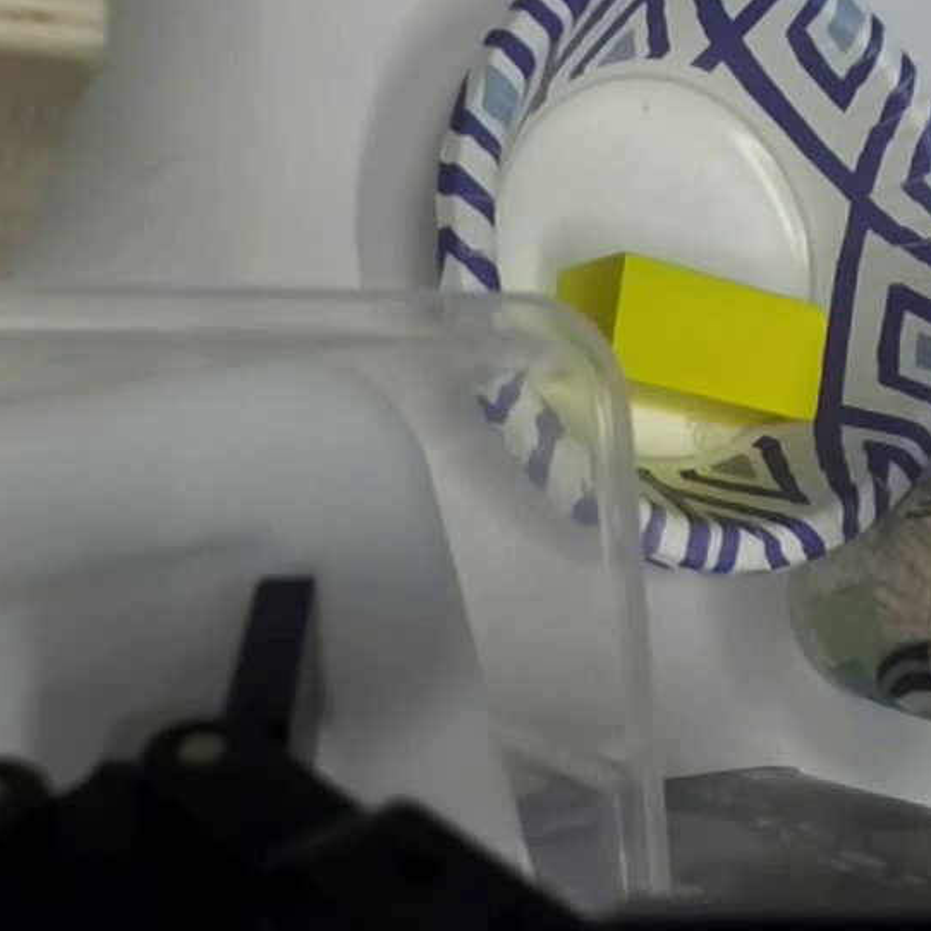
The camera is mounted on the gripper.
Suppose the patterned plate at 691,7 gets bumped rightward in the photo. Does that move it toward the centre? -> no
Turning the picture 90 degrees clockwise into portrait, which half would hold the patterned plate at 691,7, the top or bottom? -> bottom
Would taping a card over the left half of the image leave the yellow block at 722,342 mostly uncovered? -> yes
